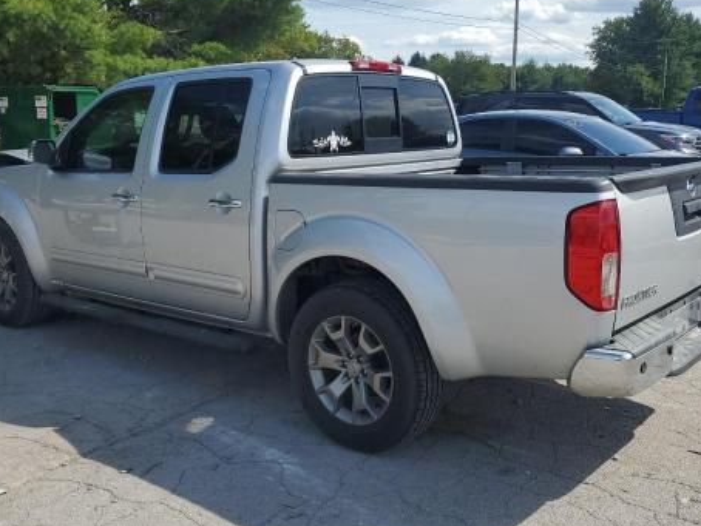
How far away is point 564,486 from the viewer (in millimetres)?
3780

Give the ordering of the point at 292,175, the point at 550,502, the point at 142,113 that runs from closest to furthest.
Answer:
the point at 550,502 → the point at 292,175 → the point at 142,113

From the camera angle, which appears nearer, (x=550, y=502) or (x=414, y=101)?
(x=550, y=502)

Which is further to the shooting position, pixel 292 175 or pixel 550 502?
pixel 292 175

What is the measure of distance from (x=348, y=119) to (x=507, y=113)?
6205 millimetres

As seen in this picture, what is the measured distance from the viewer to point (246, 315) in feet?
15.4

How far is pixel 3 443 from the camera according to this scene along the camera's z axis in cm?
431

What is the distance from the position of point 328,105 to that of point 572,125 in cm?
622

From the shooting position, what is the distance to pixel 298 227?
14.0 ft

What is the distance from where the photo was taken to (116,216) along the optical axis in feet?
17.3

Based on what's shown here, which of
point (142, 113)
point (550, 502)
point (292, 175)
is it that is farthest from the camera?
point (142, 113)

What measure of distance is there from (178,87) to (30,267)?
1972 mm

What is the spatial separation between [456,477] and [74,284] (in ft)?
10.6

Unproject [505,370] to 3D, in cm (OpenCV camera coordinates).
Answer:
(70, 49, 369)

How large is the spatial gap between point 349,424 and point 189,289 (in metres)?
1.40

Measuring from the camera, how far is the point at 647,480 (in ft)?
12.5

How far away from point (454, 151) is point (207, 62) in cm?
2001

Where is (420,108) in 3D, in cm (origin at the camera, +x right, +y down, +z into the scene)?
(46, -102, 543)

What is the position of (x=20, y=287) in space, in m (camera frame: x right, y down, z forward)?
(-2.44, 0.18, 6.15)

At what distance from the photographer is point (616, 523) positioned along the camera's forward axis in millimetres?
3427

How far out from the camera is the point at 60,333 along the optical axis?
622 cm

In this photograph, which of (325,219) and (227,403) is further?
(227,403)

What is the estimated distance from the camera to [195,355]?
5723mm
